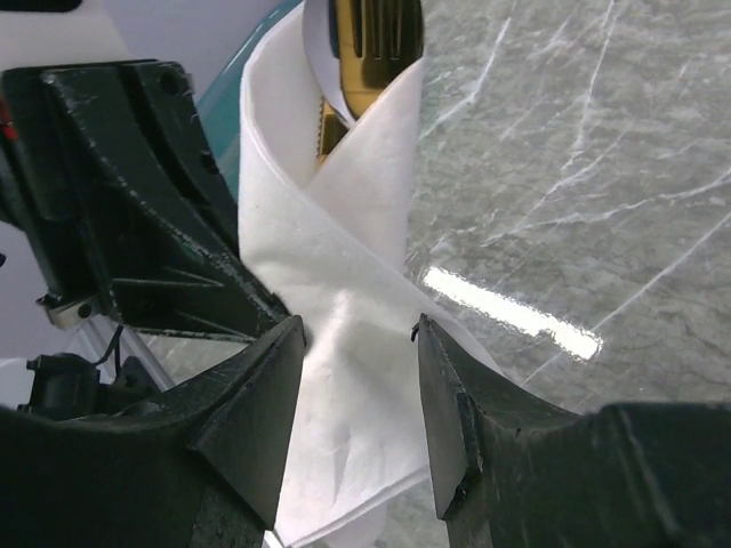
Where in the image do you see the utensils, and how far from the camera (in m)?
(367, 40), 0.136 m

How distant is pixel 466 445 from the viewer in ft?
0.230

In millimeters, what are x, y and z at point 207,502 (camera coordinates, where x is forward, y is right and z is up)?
(69, -26, -36)

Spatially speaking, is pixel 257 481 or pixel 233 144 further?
pixel 233 144

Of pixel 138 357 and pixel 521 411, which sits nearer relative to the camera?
pixel 521 411

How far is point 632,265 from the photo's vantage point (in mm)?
312

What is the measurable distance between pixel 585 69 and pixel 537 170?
103 millimetres

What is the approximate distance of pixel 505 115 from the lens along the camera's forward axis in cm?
41.9

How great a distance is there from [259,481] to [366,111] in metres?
0.108

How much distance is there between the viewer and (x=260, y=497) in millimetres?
98

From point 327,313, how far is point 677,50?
368 millimetres

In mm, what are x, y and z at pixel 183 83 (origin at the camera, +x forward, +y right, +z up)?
(176, -75, 74)

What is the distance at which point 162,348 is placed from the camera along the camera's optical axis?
0.604 metres

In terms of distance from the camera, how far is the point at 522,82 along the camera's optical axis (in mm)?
421

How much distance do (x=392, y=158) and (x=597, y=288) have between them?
0.782 ft

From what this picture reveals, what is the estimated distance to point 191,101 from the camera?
0.586 feet

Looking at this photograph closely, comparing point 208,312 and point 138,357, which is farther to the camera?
point 138,357

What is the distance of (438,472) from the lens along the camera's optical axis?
103 mm
